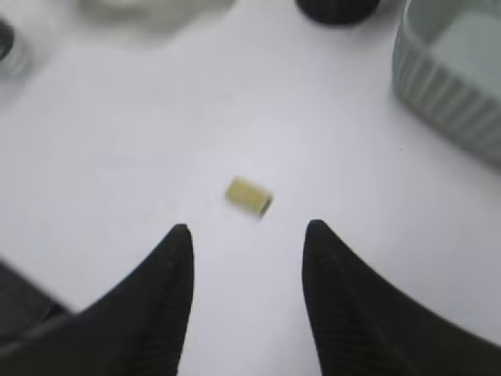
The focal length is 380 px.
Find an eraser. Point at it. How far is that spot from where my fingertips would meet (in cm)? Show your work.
Where the fingertips would meet: at (248, 254), depth: about 12.1 cm
Eraser: at (249, 197), depth: about 30.8 cm
Forward = object depth - fingertip depth = 30.8 - 12.1 = 18.7 cm
Right of the fingertips: about -0.1 cm
Down from the fingertips: about -0.7 cm
Total distance = sqrt(forward^2 + right^2 + down^2) = sqrt(18.7^2 + (-0.1)^2 + (-0.7)^2) = 18.7 cm
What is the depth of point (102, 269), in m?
0.304
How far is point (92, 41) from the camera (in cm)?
35.5
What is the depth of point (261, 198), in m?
0.306
